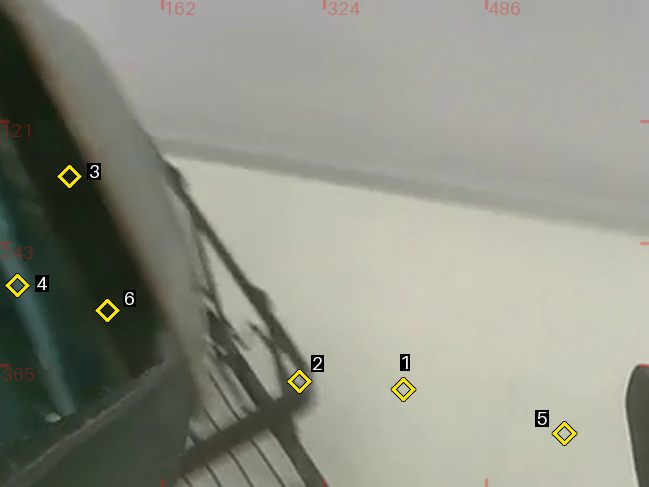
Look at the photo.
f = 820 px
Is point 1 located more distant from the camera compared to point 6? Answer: Yes.
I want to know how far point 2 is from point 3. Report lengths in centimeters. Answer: 40.8
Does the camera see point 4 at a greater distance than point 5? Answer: No.
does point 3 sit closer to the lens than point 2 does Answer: Yes.
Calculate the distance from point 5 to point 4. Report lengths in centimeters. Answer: 44.8
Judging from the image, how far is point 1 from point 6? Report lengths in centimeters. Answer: 40.0
